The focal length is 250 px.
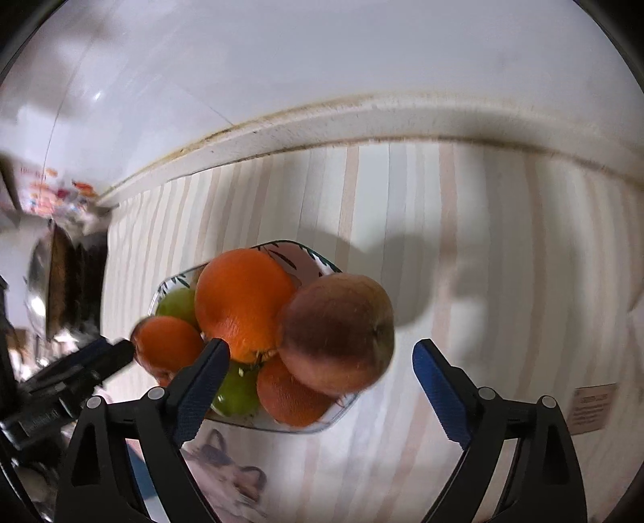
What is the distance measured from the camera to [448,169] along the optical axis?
16.5 cm

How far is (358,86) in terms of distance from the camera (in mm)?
144

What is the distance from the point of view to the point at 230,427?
0.703 ft

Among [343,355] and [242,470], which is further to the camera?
[242,470]

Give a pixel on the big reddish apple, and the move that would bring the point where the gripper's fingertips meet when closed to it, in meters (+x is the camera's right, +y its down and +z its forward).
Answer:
[338,336], offset (0.006, -0.011, -0.032)

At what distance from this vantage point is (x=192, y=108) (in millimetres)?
169

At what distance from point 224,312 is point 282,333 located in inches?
1.72

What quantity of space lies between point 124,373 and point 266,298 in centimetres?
41.3

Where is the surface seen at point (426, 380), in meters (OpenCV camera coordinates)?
(0.045, 0.045, 0.092)

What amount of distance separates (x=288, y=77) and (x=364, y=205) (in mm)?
119

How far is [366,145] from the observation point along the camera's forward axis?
19.5 cm

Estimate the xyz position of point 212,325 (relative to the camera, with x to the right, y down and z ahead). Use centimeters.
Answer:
(-6.5, 3.1, 13.8)

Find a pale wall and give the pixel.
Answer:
(322, 52)

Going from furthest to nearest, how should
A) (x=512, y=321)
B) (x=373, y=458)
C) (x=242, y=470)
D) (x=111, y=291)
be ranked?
(x=111, y=291) > (x=242, y=470) > (x=373, y=458) > (x=512, y=321)

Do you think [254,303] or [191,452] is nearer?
[254,303]

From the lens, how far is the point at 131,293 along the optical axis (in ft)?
1.058

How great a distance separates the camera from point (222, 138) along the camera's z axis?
21.3 centimetres

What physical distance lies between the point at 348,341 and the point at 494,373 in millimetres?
127

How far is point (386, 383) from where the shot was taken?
166 mm
